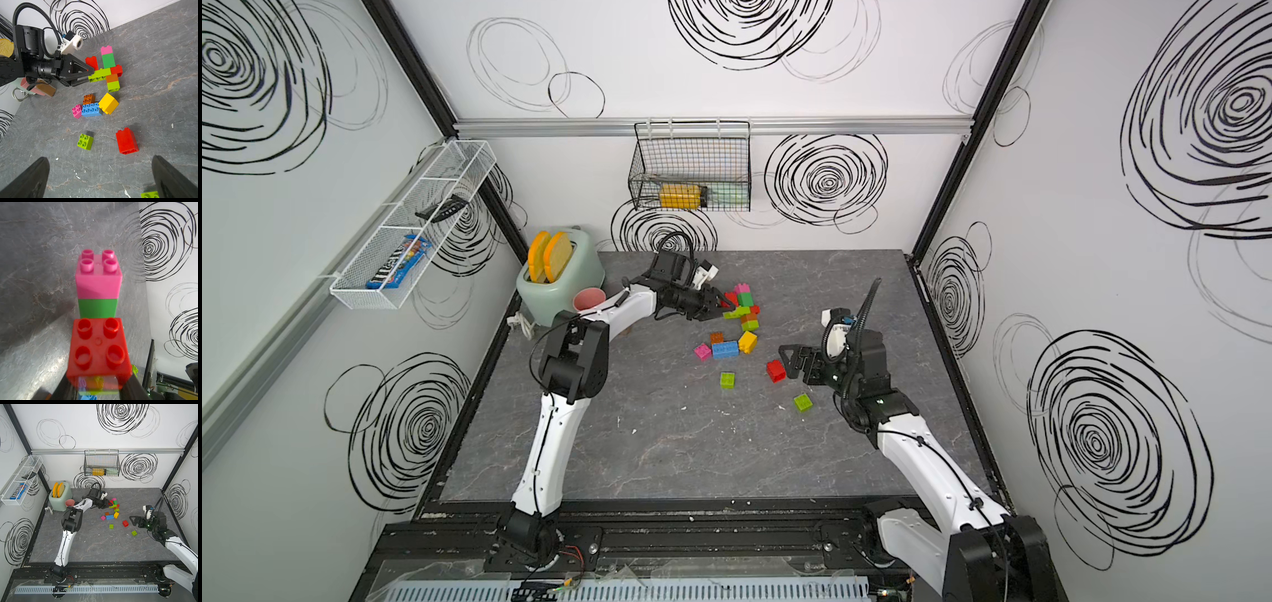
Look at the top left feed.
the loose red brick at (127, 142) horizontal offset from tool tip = 52 millimeters right
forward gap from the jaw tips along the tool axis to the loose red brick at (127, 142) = 99 millimeters
